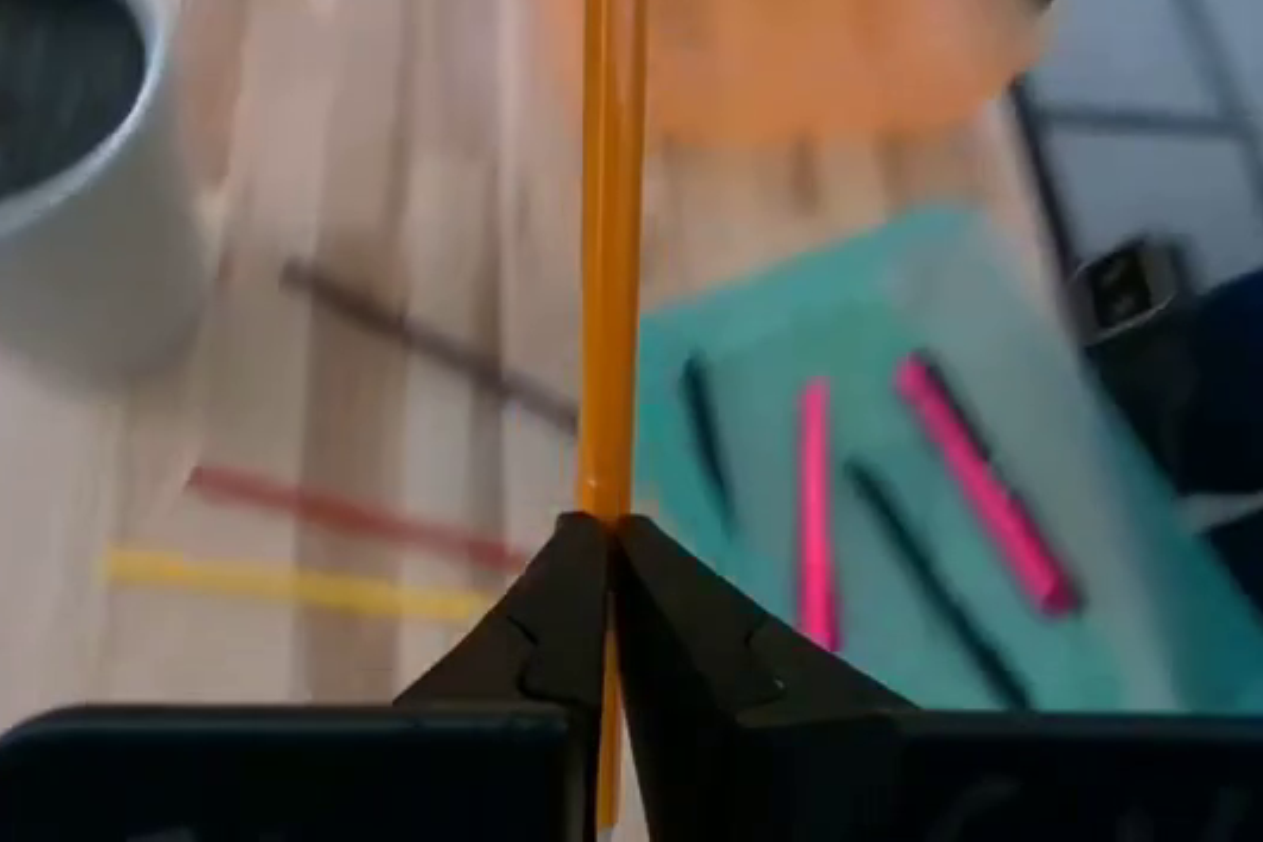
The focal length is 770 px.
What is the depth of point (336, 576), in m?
0.317
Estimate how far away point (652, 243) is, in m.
0.396
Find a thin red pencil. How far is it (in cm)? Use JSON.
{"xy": [224, 484], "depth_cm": 32.1}
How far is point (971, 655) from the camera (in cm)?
35.2
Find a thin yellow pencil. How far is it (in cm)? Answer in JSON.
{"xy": [610, 488], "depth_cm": 10.3}
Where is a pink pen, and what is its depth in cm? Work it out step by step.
Position in the image: (1038, 572)
Edges: (901, 368), (1065, 612)
Size in pixels = √((1065 − 901)² + (612 − 368)²) = 294 px
Actual size ≈ 14.0 cm
Depth = focal length × actual size ÷ size in pixels = 770 × 14.0 ÷ 294 = 36.7 cm
